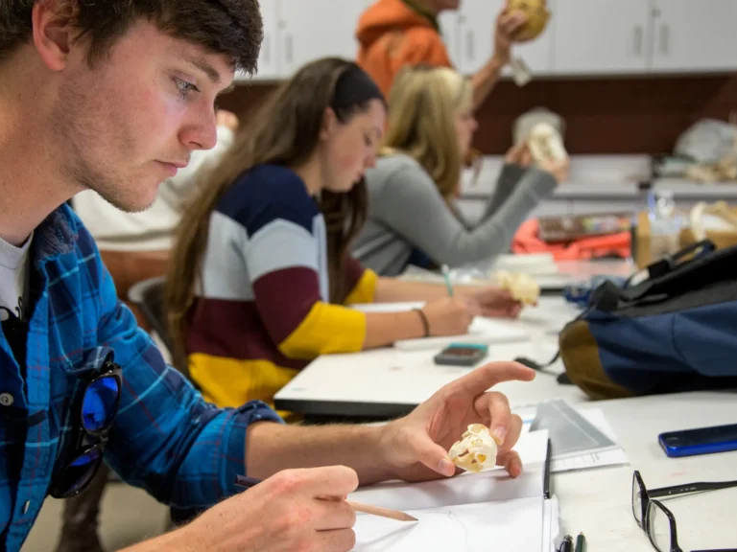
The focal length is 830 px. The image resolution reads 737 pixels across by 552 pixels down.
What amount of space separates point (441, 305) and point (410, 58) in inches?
62.8

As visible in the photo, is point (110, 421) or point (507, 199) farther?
point (507, 199)

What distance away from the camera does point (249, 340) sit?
1651mm

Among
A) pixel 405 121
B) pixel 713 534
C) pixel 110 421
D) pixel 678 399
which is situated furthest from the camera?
pixel 405 121

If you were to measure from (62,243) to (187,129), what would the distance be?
198 millimetres

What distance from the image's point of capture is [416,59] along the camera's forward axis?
9.95 ft

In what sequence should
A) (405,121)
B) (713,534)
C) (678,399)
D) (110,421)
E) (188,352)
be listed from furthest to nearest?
(405,121) → (188,352) → (678,399) → (110,421) → (713,534)

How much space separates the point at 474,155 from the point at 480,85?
1.22 ft

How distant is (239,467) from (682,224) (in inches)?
66.0

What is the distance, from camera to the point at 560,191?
454 centimetres

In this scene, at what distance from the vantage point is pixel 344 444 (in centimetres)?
101

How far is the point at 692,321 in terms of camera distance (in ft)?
3.77

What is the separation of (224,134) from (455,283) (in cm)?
86

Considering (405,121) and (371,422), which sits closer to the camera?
(371,422)

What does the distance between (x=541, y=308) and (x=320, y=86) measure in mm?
733

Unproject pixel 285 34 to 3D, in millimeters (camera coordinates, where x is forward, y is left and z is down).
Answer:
(4897, 490, -1426)

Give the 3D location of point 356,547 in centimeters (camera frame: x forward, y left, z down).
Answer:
(77, 1, 25)

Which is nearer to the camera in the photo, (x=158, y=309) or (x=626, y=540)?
(x=626, y=540)

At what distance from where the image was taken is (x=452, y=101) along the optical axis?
103 inches

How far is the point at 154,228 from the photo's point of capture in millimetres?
2622

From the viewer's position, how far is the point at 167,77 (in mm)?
816

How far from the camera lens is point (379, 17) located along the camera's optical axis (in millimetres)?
3092

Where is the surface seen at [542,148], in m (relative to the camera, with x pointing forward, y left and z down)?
(3.00, -0.63, -0.46)
